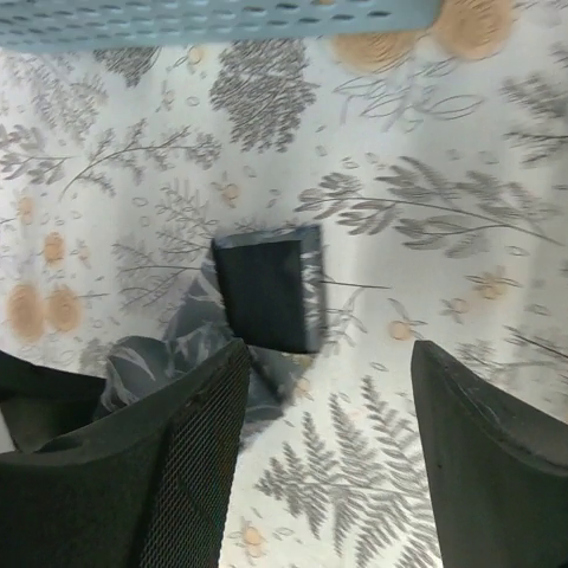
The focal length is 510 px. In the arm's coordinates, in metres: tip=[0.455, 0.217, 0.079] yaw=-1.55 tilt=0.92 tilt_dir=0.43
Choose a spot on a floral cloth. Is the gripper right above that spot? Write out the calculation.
Floral cloth: pixel (31, 207)
Where the gripper would land: (412, 324)
Offset right in the image ≈ -0.257 m
Offset up in the image ≈ 0.062 m
Image right, in the arm's axes = (cos(yaw), sin(yaw)) = (cos(-1.55), sin(-1.55)) = (0.021, -1.000)
Image up, in the arm's axes = (-sin(yaw), cos(yaw)) = (1.000, 0.021)
Move = offset right × image right + offset up × image up = -0.257 × (0.021, -1.000) + 0.062 × (1.000, 0.021) = (0.057, 0.258) m
Goal = tip + move = (0.455, 0.217) + (0.057, 0.258) = (0.512, 0.475) m
Distance to move = √(0.057² + 0.258²) = 0.264 m
Lined up (within 0.02 m)? 0.264 ≥ 0.02, so no
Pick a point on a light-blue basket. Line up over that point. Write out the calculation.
Light-blue basket: pixel (79, 32)
Where the gripper would land: (412, 324)
Offset right in the image ≈ -0.153 m
Offset up in the image ≈ 0.136 m
Image right, in the arm's axes = (cos(yaw), sin(yaw)) = (cos(-1.55), sin(-1.55)) = (0.021, -1.000)
Image up, in the arm's axes = (-sin(yaw), cos(yaw)) = (1.000, 0.021)
Move = offset right × image right + offset up × image up = -0.153 × (0.021, -1.000) + 0.136 × (1.000, 0.021) = (0.133, 0.156) m
Goal = tip + move = (0.455, 0.217) + (0.133, 0.156) = (0.588, 0.373) m
Distance to move = √(0.133² + 0.156²) = 0.205 m
Already lined up (within 0.02 m)? 0.205 ≥ 0.02, so no
